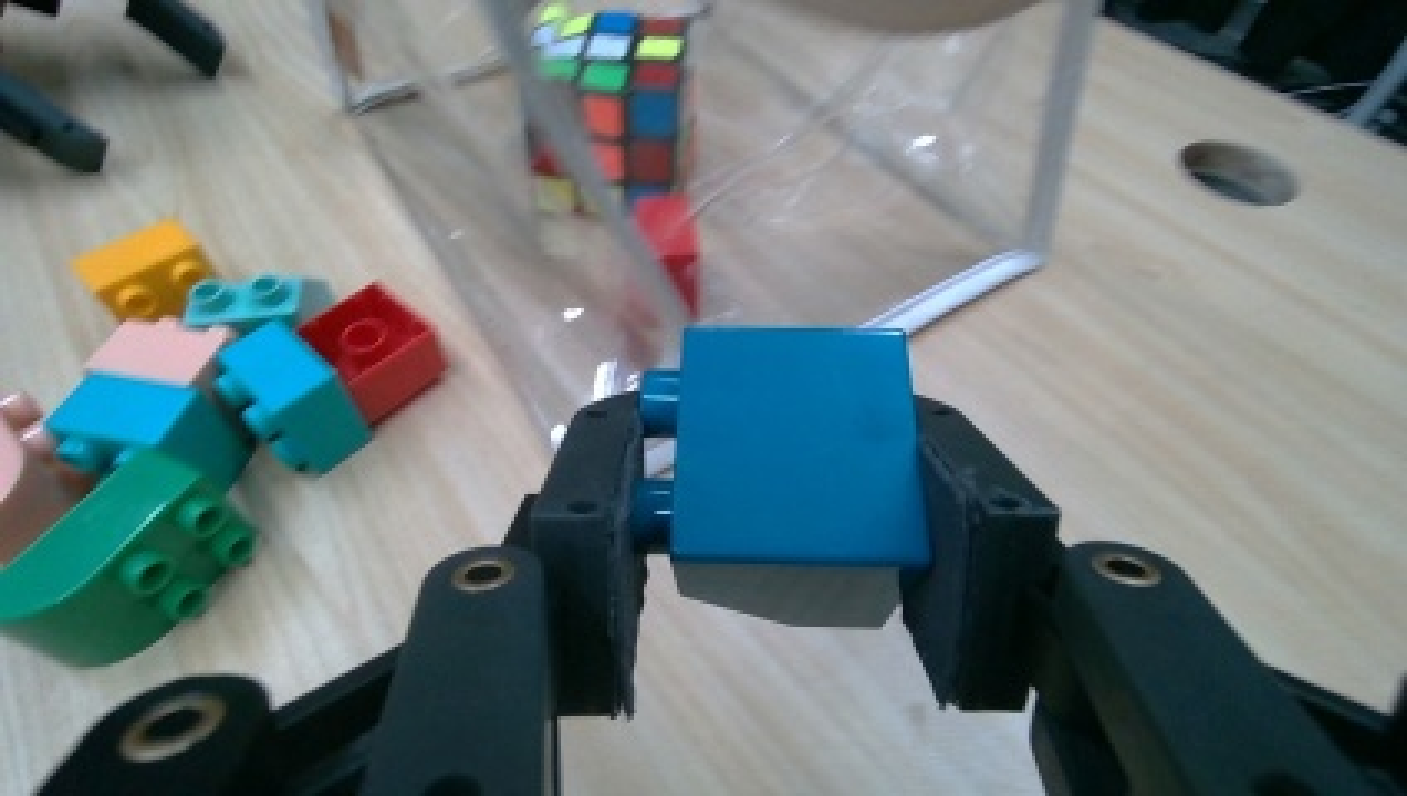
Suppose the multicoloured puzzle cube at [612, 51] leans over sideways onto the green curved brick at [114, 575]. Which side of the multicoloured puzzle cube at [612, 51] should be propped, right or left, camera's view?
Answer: Left
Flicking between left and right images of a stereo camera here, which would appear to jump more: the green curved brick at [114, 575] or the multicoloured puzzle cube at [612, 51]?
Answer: The green curved brick
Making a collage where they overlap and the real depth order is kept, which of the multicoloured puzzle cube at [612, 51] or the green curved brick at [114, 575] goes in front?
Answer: The green curved brick
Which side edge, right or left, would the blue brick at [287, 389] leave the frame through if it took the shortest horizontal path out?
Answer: Left
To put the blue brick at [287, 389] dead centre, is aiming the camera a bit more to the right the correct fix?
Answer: No
